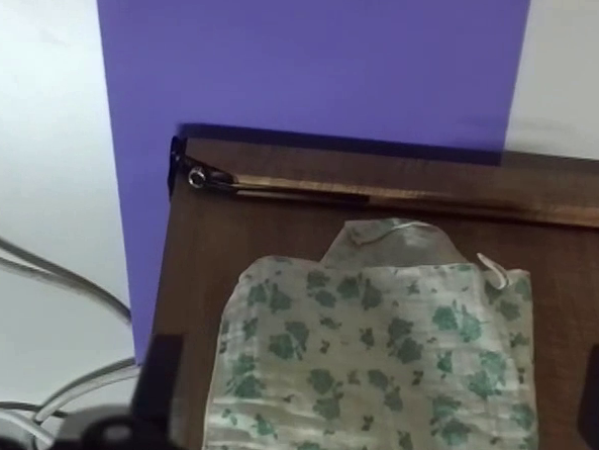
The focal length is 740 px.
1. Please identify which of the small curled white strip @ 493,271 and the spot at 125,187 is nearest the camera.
small curled white strip @ 493,271
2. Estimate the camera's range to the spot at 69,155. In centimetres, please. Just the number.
49.7
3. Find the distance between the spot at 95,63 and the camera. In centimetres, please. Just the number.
46.9
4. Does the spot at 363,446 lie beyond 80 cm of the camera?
no
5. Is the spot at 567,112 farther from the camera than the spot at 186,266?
yes
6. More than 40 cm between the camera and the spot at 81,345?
yes
